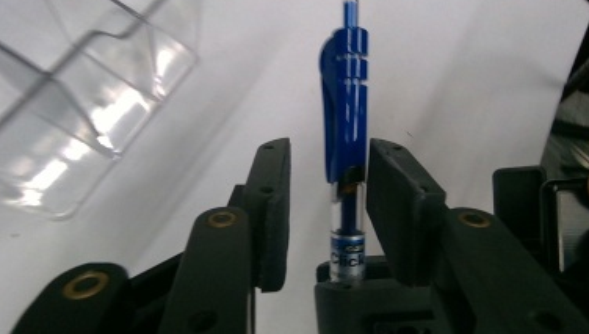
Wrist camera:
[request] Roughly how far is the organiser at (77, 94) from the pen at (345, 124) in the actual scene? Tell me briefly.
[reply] Around 3.6 inches.
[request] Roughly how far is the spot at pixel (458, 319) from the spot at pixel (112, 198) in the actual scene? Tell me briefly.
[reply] Around 7.2 inches.
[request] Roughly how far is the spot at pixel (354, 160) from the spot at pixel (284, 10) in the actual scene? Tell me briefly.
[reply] Around 7.5 inches.
